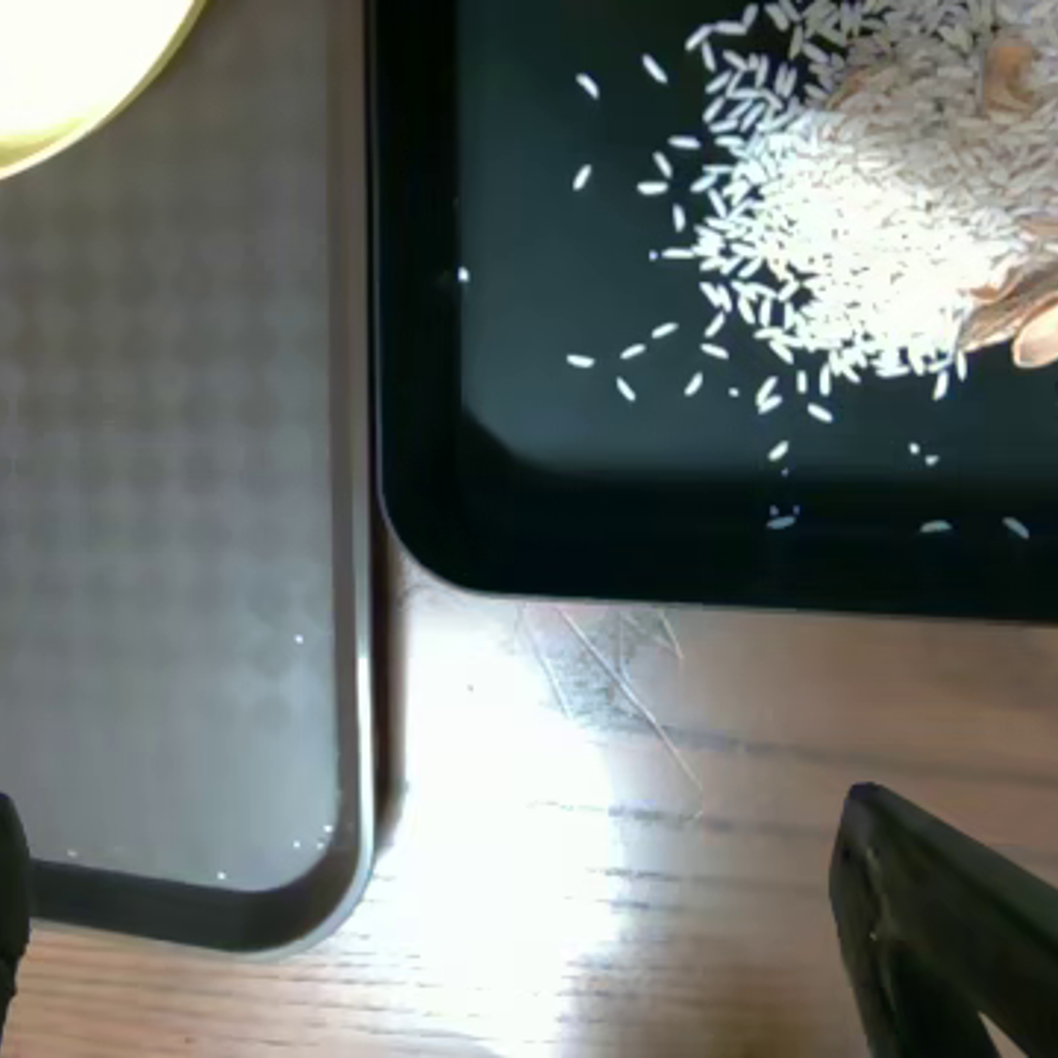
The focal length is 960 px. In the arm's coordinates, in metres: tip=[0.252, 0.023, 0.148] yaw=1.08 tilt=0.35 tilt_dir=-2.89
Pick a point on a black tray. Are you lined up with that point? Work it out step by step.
Black tray: pixel (559, 489)
Going straight down, the gripper lands at: (547, 588)
Gap right in the picture ≈ 0.000 m
Gap up in the picture ≈ 0.018 m
Picture right, in the arm's axes = (cos(yaw), sin(yaw)) = (cos(1.08), sin(1.08)) = (0.471, 0.882)
Picture up, in the arm's axes = (-sin(yaw), cos(yaw)) = (-0.882, 0.471)
Move = gap right * picture right + gap up * picture up = 0.000 * (0.471, 0.882) + 0.018 * (-0.882, 0.471) = (-0.016, 0.008) m
New position = tip + move = (0.252, 0.023) + (-0.016, 0.008) = (0.236, 0.031) m
Length of the move = sqrt((-0.016)^2 + 0.008^2) = 0.018 m
Lined up (within 0.02 m)? 0.018 < 0.02, so yes
